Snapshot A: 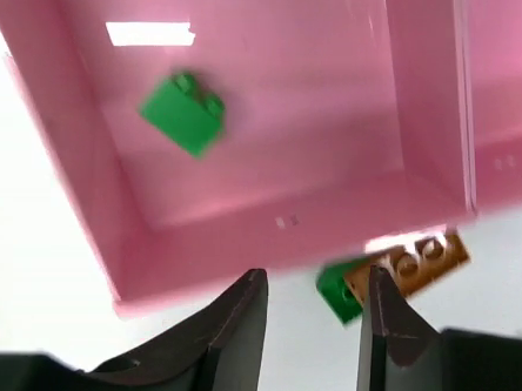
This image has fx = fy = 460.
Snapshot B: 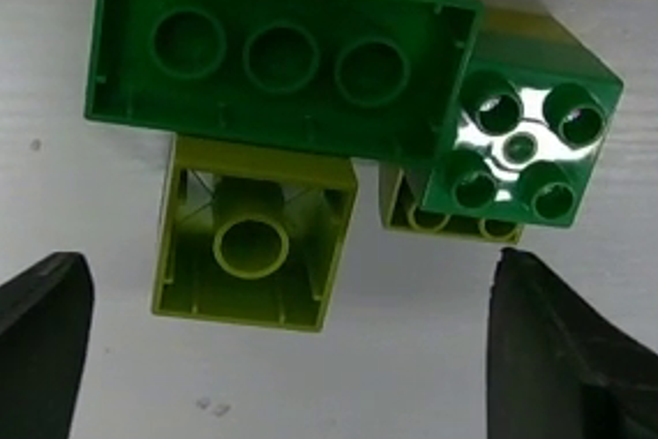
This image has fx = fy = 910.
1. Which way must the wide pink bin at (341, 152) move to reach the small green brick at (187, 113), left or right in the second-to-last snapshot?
left
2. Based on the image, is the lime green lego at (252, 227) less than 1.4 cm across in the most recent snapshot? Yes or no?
no
